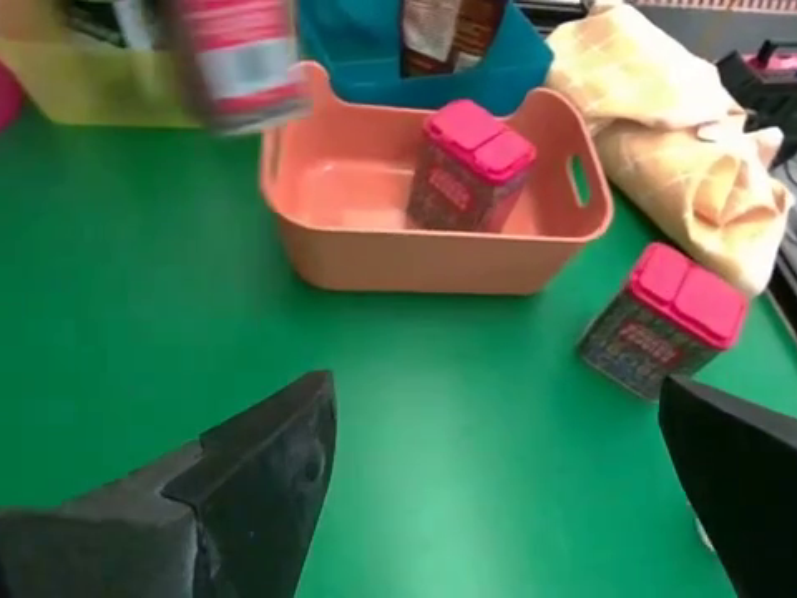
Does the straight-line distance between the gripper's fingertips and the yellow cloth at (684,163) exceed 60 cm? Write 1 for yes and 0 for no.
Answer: 0
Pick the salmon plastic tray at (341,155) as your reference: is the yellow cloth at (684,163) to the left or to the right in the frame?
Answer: Right
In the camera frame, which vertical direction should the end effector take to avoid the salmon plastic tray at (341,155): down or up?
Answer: Down
